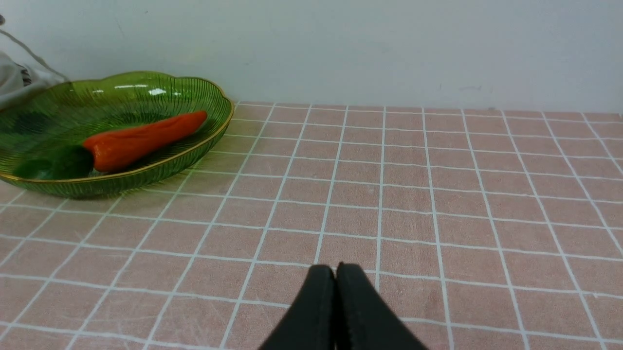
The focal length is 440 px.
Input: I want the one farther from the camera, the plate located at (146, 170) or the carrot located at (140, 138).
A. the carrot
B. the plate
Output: A
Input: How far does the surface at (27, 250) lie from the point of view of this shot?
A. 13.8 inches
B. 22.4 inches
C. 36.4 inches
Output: A
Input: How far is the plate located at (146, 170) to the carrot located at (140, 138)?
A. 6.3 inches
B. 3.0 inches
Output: B
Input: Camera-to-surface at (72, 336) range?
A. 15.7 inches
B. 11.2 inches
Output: B
